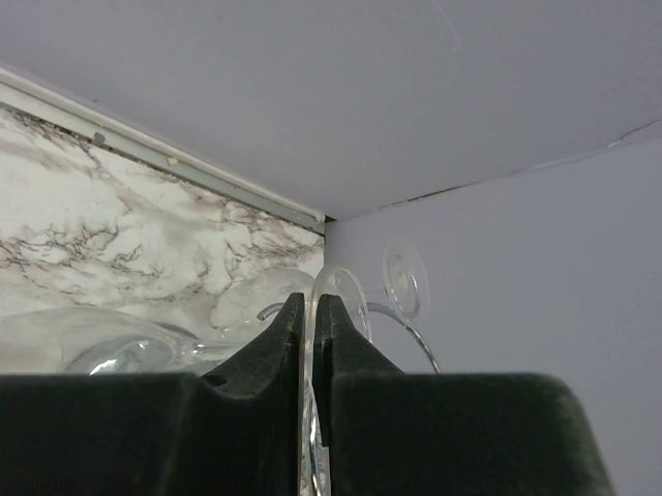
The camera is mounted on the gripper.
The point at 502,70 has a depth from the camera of 0.344 m.
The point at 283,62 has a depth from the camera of 0.333 m.
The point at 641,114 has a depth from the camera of 0.405 m.
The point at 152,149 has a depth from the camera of 0.421 m.
